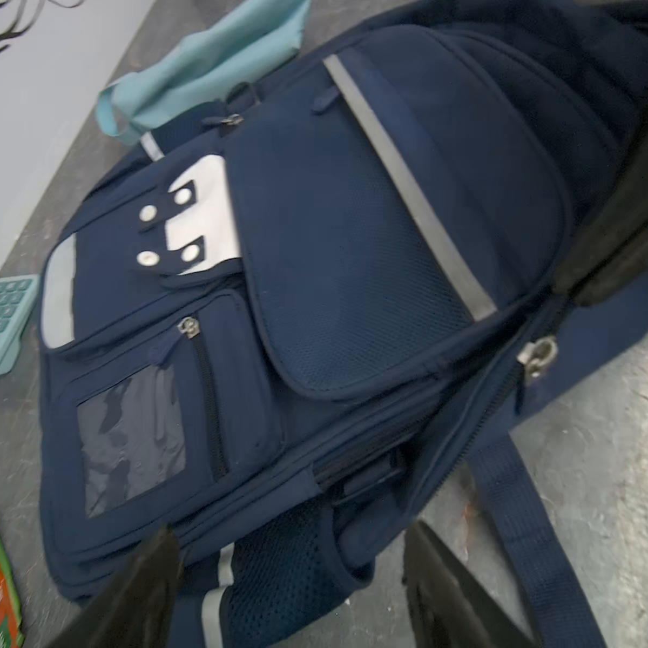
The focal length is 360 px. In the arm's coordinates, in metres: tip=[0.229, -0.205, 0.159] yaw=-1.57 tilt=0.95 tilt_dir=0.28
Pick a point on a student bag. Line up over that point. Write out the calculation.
Student bag: at (338, 224)
Spot straight below the gripper: (350, 527)
Error right in the picture: about 0.005 m (measured parallel to the ground, though from here the point appears left of the landing spot)
Error up in the picture: about 0.152 m
Picture right, in the arm's axes = (cos(yaw), sin(yaw)) = (cos(-1.57), sin(-1.57)) = (0.001, -1.000)
Picture up, in the arm's axes = (-sin(yaw), cos(yaw)) = (1.000, 0.001)
Move = error right * picture right + error up * picture up = 0.005 * (0.001, -1.000) + 0.152 * (1.000, 0.001) = (0.152, -0.005) m
Target = tip + move = (0.229, -0.205) + (0.152, -0.005) = (0.381, -0.210) m
Length of the move = sqrt(0.152^2 + (-0.005)^2) = 0.152 m
Lined up already (within 0.02 m)? 0.152 >= 0.02, so no
